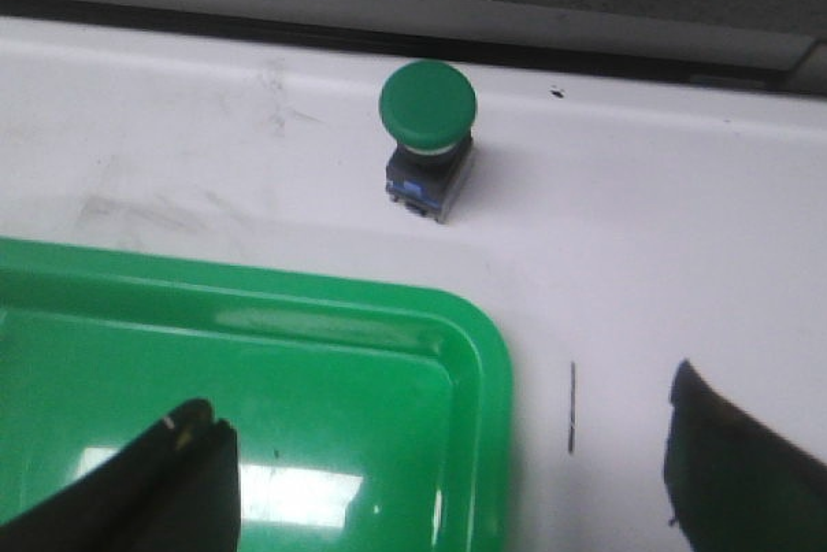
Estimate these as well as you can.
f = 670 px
the green tray at <488, 356> lateral offset from jaws: right 1.8 cm
forward end effector travel left to the green tray at <488, 356>: 14.3 cm
